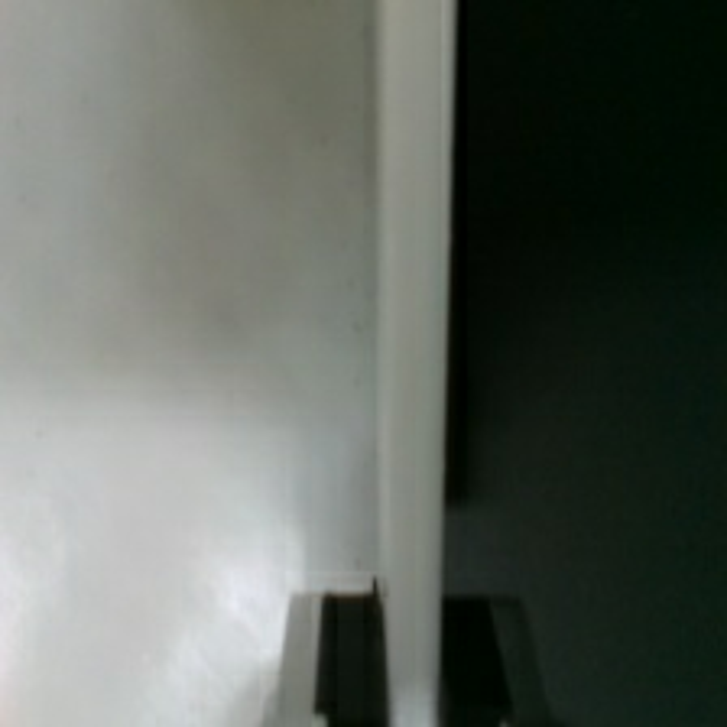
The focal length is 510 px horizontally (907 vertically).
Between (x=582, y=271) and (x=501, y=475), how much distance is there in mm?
28

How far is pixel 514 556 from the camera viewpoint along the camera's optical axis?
110 mm

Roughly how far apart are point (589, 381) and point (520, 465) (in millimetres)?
16

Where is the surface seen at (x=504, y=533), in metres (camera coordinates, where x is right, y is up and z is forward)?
(0.029, -0.021, 0.109)

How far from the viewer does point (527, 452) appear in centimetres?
10.5

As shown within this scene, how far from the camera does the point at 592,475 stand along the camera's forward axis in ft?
0.351

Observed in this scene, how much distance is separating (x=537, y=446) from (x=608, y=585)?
0.026 m

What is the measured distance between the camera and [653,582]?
0.113 meters

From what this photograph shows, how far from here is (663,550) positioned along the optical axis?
11.1 centimetres

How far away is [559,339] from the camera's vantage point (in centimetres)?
10.1

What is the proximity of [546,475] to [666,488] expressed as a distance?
0.026m

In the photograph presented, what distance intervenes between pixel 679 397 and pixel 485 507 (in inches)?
1.62

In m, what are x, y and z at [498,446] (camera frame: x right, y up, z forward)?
(0.026, -0.010, 0.105)

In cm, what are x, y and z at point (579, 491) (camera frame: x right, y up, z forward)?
(4.4, -1.6, 10.8)

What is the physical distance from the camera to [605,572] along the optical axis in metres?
0.112

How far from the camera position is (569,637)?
114 mm

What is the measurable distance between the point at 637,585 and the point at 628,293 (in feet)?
0.126

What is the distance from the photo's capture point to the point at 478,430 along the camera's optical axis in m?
0.104
